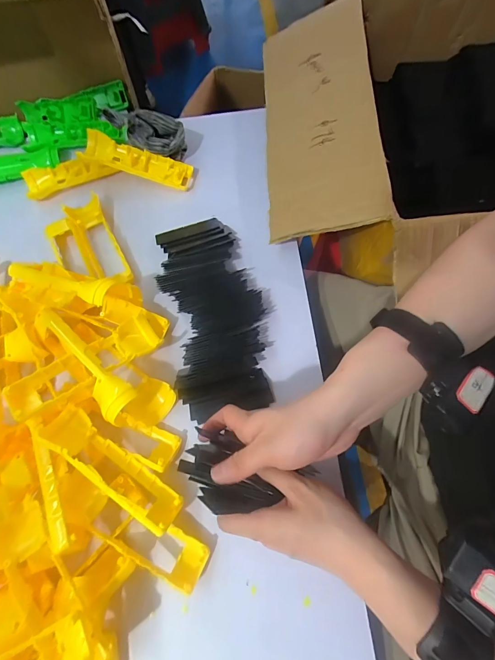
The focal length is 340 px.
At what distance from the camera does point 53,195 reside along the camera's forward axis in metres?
0.515

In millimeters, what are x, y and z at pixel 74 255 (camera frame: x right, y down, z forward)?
(-248, -107, 489)

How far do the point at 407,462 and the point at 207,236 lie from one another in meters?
0.390

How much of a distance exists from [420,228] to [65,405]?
0.443 m

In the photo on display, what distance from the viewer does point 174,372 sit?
1.360 ft

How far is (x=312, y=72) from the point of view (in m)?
0.483

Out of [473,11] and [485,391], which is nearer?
[485,391]

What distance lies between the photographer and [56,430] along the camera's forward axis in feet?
1.147

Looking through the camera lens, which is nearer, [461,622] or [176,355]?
[461,622]

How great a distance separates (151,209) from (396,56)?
51.6 cm

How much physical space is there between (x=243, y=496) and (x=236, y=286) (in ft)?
0.793

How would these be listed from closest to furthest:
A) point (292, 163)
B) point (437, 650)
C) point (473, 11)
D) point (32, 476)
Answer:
point (437, 650) < point (32, 476) < point (292, 163) < point (473, 11)

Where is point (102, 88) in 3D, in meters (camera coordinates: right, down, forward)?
(-0.253, -0.423, 0.599)

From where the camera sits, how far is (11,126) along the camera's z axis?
1.869 ft

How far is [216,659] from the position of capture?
1.080 ft

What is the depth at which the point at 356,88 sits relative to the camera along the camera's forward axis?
0.438 metres

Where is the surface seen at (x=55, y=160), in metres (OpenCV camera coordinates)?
(-0.305, -0.270, 0.543)

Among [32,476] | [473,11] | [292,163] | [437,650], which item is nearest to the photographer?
[437,650]

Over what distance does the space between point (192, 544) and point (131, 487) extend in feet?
0.286

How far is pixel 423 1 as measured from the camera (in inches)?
20.19

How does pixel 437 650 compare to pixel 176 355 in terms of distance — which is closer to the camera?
pixel 437 650

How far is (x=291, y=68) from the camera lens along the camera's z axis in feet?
1.649

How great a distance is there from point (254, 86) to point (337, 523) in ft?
3.307
